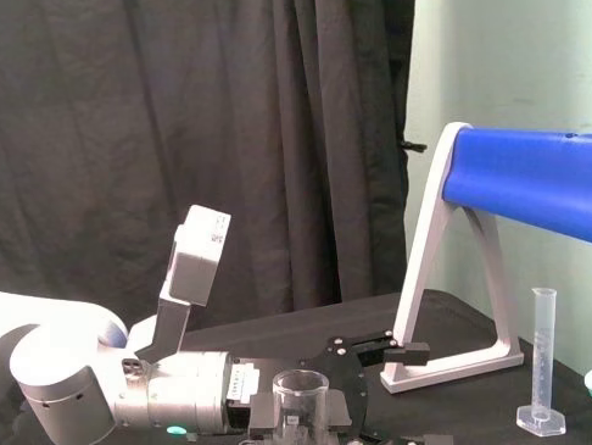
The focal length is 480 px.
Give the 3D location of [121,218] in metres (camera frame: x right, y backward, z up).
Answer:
(-0.420, -1.129, 0.009)

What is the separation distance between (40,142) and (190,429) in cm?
97.0

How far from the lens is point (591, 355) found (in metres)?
0.86

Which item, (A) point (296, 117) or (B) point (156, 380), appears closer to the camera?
(B) point (156, 380)

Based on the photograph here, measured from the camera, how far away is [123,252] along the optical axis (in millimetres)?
1146

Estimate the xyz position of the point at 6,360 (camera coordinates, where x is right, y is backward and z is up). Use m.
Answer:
(-0.216, -0.341, -0.103)

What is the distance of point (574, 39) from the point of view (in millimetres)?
792

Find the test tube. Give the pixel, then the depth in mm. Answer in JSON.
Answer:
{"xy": [301, 416], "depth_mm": 144}

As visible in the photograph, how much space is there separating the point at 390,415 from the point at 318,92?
0.62 metres

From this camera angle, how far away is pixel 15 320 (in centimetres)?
34.9

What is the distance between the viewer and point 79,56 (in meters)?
1.05

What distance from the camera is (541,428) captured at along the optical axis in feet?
1.45

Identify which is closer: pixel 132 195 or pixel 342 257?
pixel 342 257

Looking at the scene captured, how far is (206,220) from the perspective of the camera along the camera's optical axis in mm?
260

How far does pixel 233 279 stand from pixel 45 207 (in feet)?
1.57

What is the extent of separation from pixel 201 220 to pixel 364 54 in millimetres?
655

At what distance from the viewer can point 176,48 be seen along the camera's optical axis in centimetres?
106.7

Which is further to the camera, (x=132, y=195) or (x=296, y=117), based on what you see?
(x=132, y=195)
